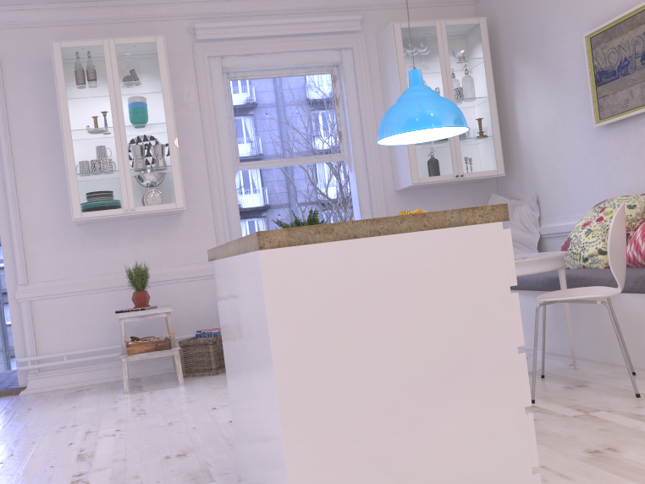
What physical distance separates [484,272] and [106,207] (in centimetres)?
404

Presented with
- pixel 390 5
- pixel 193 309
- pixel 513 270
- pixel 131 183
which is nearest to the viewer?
pixel 513 270

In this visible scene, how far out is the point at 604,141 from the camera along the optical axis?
5.16 metres

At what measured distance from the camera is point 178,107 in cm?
598

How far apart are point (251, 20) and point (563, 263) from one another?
132 inches

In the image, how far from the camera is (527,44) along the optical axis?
5936 mm

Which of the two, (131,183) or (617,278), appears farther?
(131,183)

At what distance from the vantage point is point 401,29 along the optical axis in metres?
6.07

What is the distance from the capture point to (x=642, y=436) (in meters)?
2.67

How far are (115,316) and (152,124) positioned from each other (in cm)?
152

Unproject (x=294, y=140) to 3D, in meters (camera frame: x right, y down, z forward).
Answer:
(-0.24, -0.85, 6.36)

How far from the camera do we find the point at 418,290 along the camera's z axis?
1.87m

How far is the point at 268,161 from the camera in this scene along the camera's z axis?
20.6ft

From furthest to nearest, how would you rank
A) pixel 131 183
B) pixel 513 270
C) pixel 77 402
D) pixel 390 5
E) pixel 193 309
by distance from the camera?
pixel 390 5 > pixel 193 309 > pixel 131 183 > pixel 77 402 > pixel 513 270

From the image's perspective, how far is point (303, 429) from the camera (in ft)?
5.84

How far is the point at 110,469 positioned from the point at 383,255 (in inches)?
71.0

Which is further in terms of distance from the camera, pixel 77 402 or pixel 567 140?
pixel 567 140

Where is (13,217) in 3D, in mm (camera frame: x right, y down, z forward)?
(-2342, -184, 5610)

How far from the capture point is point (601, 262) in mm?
4545

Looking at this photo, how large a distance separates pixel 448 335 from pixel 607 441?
113cm

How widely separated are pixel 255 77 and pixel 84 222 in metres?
1.88

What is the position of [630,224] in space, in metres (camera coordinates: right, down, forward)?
(1.84, -0.10, 4.58)

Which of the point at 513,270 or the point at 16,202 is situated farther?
the point at 16,202
